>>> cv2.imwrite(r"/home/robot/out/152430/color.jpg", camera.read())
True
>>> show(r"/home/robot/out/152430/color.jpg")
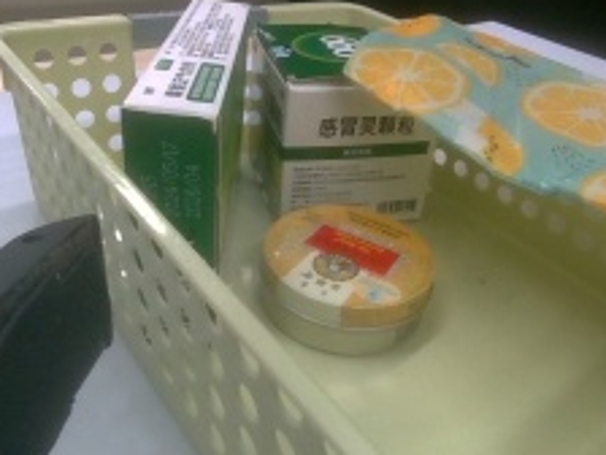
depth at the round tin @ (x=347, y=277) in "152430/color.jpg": 8.8 in
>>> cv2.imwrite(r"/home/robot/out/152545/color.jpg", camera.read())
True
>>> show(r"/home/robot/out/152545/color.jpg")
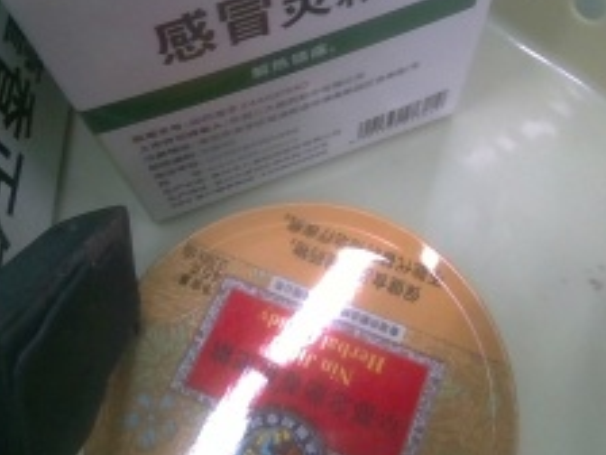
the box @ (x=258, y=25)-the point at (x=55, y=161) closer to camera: the box @ (x=258, y=25)
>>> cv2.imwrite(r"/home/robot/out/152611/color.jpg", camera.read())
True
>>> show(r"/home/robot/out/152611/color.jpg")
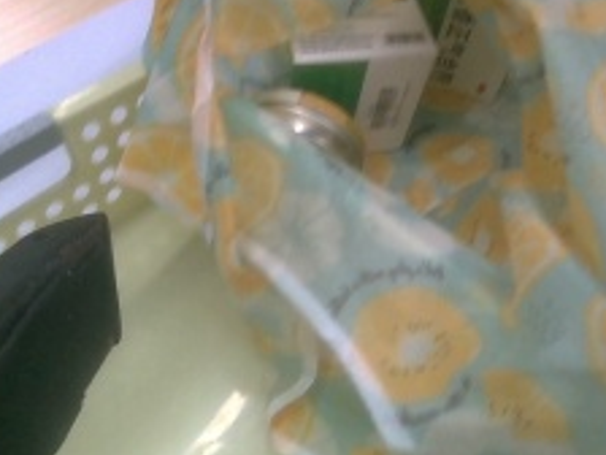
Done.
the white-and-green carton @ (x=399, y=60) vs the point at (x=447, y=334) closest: the point at (x=447, y=334)
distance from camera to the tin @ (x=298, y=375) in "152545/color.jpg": 3.8 in
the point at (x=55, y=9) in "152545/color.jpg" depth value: 2.9 in
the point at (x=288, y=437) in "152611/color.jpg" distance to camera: 10.5 in
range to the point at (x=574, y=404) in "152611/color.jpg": 7.4 in
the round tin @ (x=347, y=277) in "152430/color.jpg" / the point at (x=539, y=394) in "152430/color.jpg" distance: 3.3 in
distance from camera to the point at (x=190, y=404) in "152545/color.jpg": 3.8 in
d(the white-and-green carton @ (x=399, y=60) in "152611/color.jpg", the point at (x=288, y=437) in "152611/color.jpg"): 7.5 in
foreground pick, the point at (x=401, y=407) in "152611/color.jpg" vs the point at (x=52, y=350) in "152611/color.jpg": the point at (x=52, y=350) in "152611/color.jpg"
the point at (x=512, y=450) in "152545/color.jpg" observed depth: 3.6 in
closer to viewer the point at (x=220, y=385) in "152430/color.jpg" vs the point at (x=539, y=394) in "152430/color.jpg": the point at (x=220, y=385) in "152430/color.jpg"
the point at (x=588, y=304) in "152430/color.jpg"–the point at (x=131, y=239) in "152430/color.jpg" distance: 8.0 in
